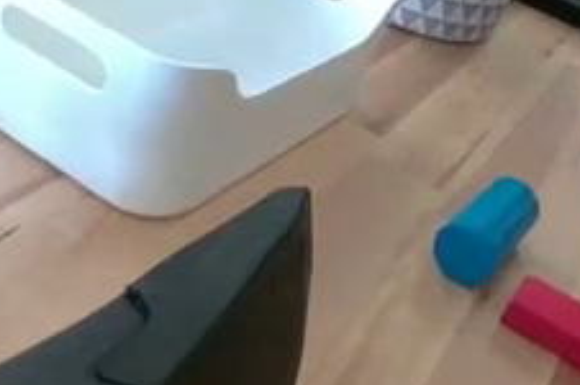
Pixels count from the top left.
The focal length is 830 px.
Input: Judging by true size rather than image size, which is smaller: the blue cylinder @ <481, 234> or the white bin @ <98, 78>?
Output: the blue cylinder
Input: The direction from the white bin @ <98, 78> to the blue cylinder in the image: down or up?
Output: down
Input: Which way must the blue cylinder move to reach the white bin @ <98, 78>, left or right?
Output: left
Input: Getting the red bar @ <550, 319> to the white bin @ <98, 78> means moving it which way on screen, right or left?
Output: left
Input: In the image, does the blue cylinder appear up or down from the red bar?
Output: up
